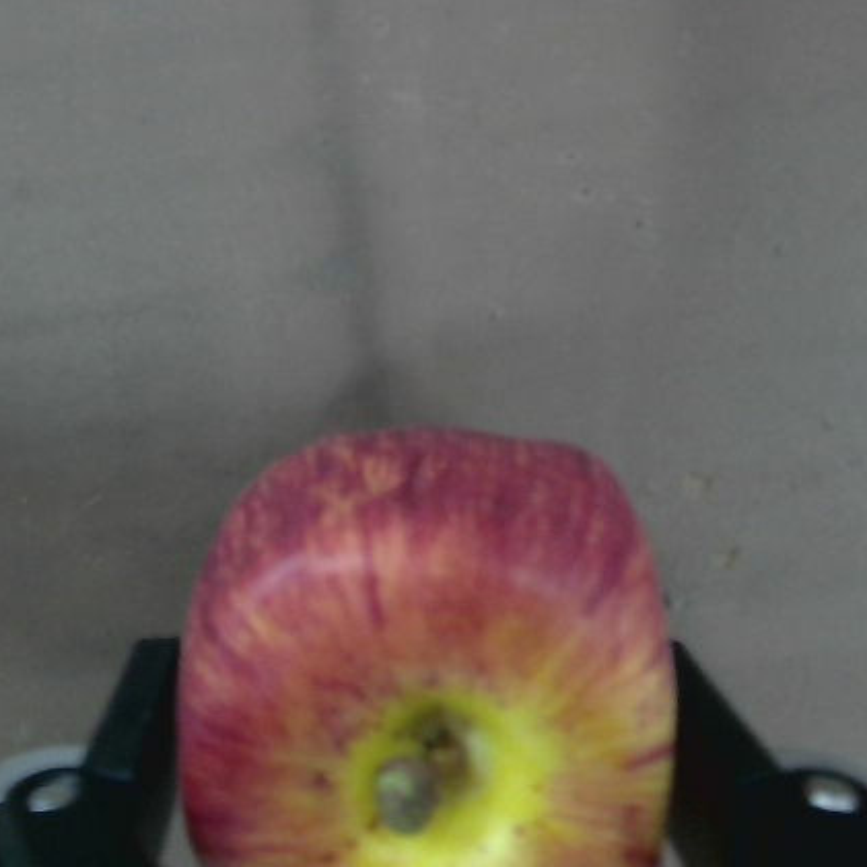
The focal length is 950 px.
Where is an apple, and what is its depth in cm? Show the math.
Location: (427, 662)
Edge pixels: (184, 647), (668, 647)
Apparent span = 668 − 184 = 484 px
Real span ≈ 6.0 cm
Distance = focal length × real span ÷ apparent span = 950 × 6.0 ÷ 484 = 11.8 cm
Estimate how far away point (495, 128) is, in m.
0.188
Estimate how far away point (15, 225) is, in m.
0.192
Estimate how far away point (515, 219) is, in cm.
19.1
